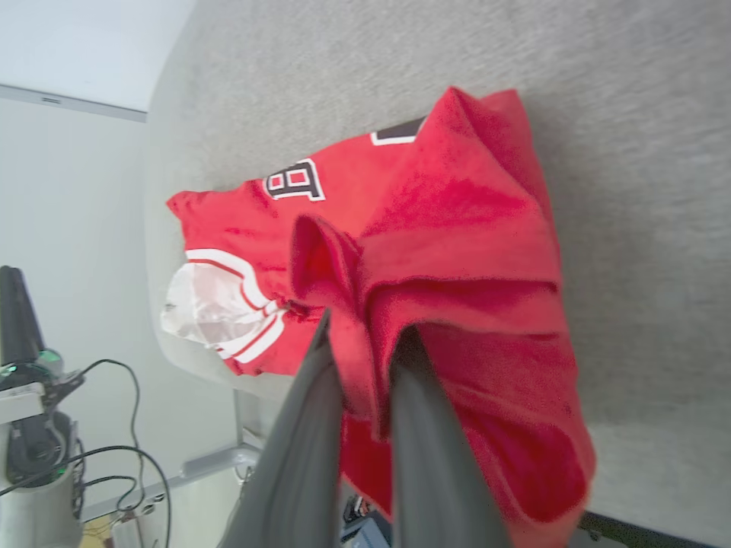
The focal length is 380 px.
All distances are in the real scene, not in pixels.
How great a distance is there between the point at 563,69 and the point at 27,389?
445mm

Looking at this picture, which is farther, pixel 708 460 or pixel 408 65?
pixel 408 65

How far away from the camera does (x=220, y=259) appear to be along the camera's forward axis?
0.32m

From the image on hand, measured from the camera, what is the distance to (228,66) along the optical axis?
32.6 centimetres

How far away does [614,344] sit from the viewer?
13.6 cm

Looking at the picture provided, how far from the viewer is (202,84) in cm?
37.3

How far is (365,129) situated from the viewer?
20.5cm

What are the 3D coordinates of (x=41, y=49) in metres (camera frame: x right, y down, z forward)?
(-0.675, -0.467, 0.737)

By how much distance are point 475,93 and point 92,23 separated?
0.87 metres

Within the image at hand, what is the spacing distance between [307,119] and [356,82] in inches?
1.86

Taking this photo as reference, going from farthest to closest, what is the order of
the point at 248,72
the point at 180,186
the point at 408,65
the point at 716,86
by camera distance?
the point at 180,186 > the point at 248,72 > the point at 408,65 > the point at 716,86

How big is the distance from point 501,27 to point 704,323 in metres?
0.13

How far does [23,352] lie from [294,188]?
0.30 m

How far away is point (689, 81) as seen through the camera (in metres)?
0.11

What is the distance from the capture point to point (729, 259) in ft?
0.36

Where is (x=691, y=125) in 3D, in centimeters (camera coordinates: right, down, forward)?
(10.1, -4.6, 11.3)

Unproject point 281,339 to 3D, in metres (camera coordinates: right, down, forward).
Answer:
(-0.063, 0.049, 0.280)

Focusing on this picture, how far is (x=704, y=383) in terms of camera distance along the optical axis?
0.12m

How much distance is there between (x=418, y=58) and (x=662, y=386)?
0.17 m

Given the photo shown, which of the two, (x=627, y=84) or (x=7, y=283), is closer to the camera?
(x=627, y=84)

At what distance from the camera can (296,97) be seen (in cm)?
24.9

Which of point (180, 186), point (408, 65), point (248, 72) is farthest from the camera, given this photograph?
point (180, 186)

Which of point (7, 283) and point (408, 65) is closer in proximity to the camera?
point (408, 65)
